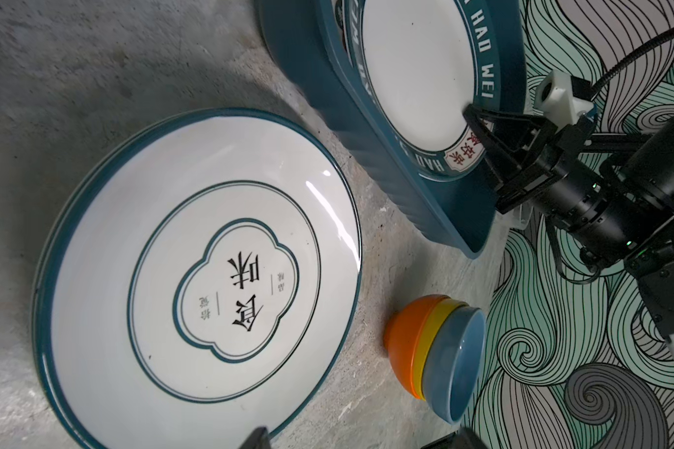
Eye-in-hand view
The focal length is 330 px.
Prompt: Of the blue bowl at (453, 362) and the top plate at (417, 15), which one is farther from the gripper's fingertips?
Response: top plate

Prompt: For the white plate at (198, 278) to end up at the top plate at (417, 15), does it shift right or left?
Response: right

Prompt: In image coordinates, must the white plate at (198, 278) move up or down to reach the blue bowl at (453, 362)?
Response: down

Prompt: Along the camera's depth axis, is the white plate at (198, 278) closer or farther than the blue bowl at (453, 362)?
Response: closer

